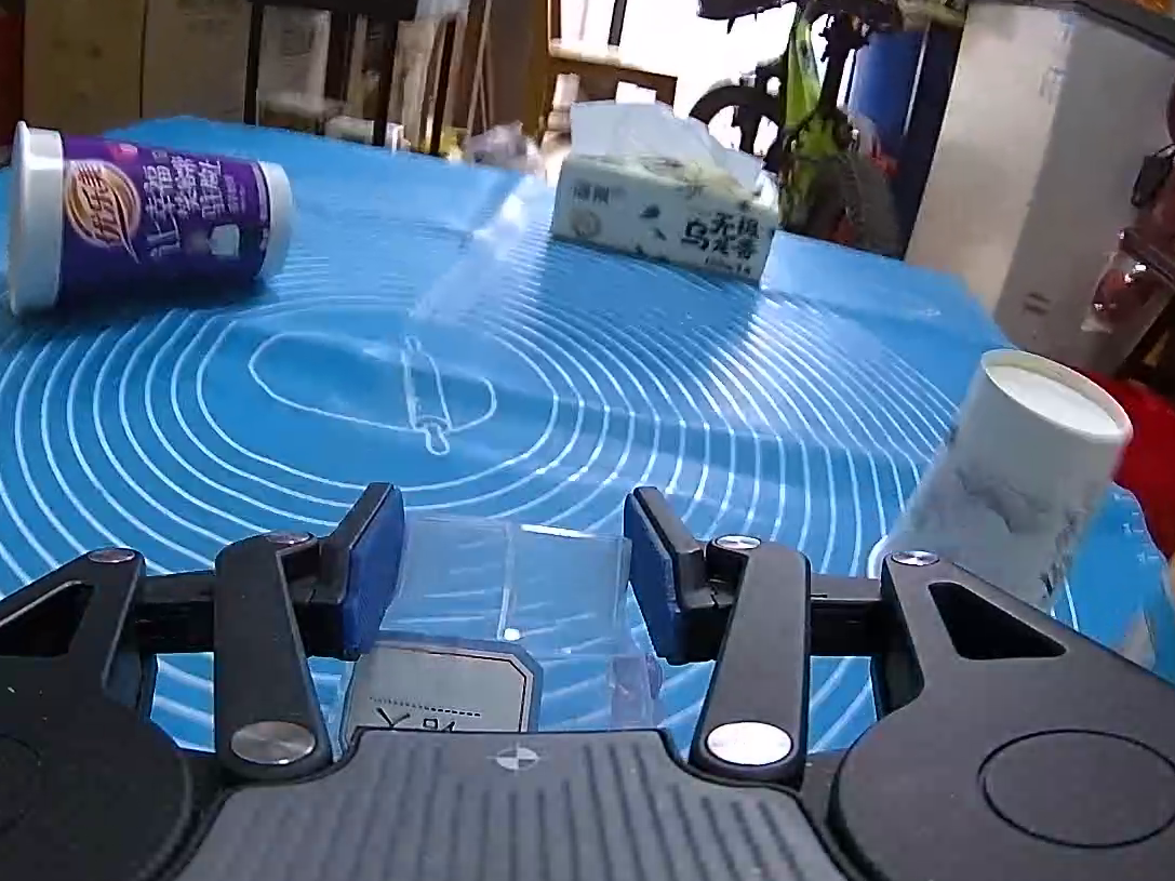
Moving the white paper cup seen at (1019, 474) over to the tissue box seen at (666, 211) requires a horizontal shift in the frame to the left.
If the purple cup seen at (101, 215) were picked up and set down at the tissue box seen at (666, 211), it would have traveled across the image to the right.
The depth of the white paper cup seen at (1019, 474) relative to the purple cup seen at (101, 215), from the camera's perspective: closer.
